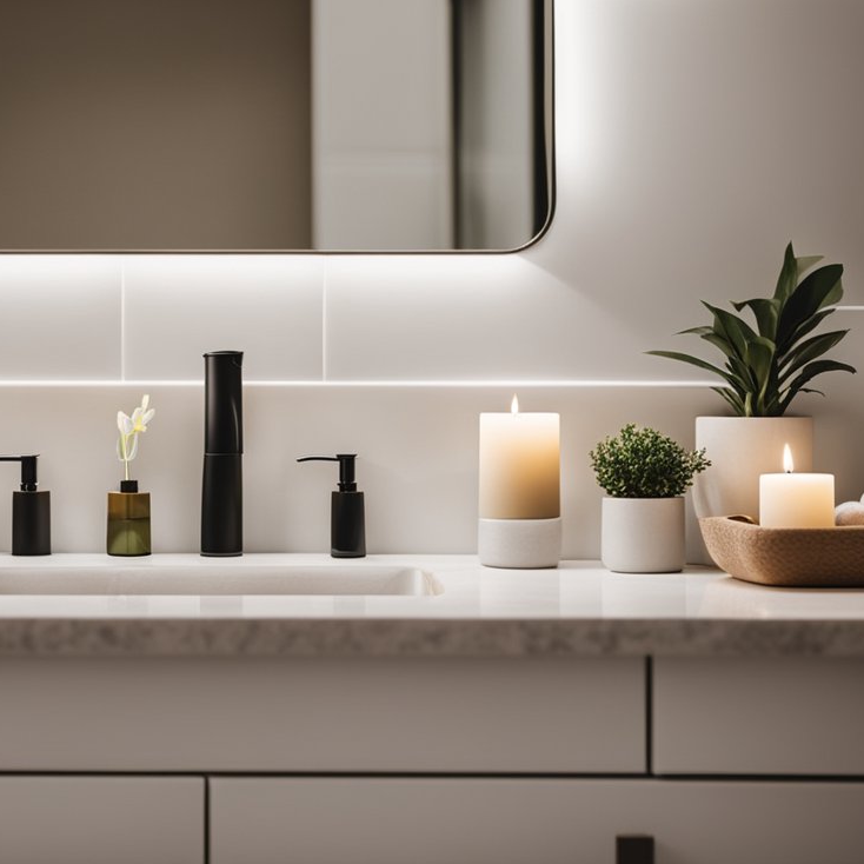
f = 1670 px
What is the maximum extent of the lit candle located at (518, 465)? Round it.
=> 0.1 m
